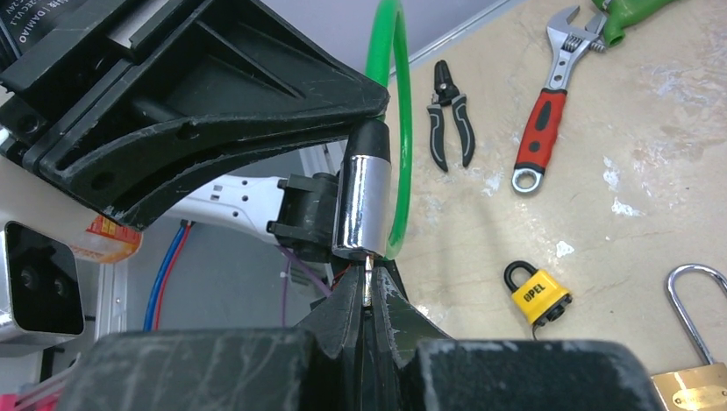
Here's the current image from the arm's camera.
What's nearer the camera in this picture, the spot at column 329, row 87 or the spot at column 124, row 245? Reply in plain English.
Should be the spot at column 329, row 87.
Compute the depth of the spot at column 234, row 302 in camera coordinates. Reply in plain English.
Roughly 0.57 meters from the viewpoint.
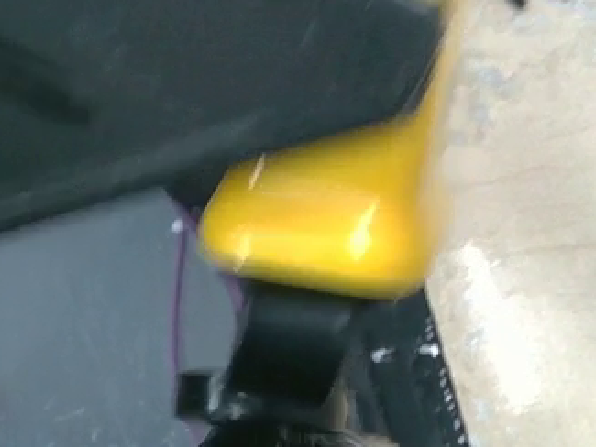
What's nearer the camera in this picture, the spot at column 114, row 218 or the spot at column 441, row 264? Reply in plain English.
Should be the spot at column 441, row 264.
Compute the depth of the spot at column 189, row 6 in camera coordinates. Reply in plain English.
Roughly 0.08 meters from the viewpoint.
